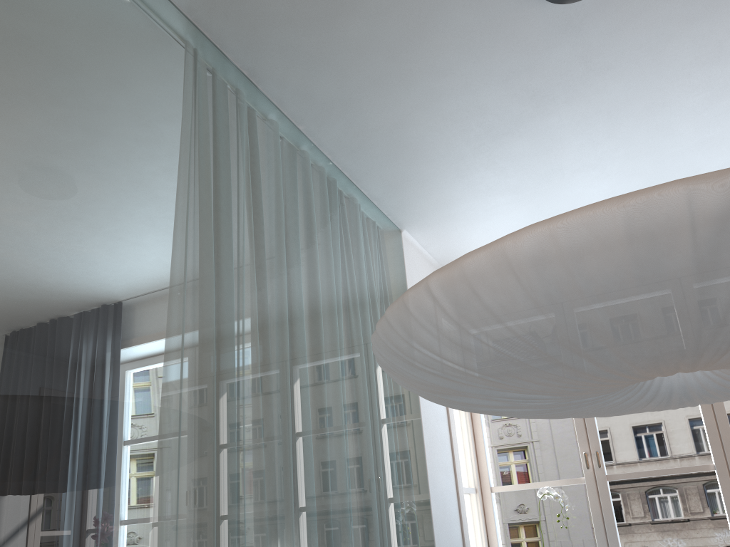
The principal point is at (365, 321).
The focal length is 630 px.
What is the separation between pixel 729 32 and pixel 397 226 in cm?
177

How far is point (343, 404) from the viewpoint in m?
2.46

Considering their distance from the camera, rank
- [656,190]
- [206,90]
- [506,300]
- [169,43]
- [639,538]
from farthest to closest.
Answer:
[639,538], [206,90], [169,43], [506,300], [656,190]

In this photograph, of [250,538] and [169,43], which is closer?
[250,538]

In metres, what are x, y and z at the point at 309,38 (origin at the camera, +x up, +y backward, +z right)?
(0.96, -2.14, -0.19)

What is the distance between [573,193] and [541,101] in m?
0.88

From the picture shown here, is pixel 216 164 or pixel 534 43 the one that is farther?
pixel 534 43

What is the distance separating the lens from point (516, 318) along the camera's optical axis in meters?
1.13

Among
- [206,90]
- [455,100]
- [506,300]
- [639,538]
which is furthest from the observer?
[639,538]

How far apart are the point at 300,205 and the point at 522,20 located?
103 centimetres

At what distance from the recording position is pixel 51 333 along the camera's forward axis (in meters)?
1.30

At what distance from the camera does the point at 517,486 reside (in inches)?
153

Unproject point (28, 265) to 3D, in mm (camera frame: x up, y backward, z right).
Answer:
(113, -1286, -687)

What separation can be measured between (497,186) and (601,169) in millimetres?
509

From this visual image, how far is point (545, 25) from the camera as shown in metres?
2.17

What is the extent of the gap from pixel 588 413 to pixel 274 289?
1082 mm

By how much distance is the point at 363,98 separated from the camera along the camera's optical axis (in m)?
2.47

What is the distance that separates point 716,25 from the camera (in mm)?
2239

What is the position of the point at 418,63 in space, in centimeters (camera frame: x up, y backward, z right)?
(94, -230, 19)

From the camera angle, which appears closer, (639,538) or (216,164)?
(216,164)

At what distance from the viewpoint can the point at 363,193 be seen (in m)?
3.15

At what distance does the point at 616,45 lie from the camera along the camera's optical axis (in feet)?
7.53

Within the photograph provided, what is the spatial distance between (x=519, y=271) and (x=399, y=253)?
7.98 feet
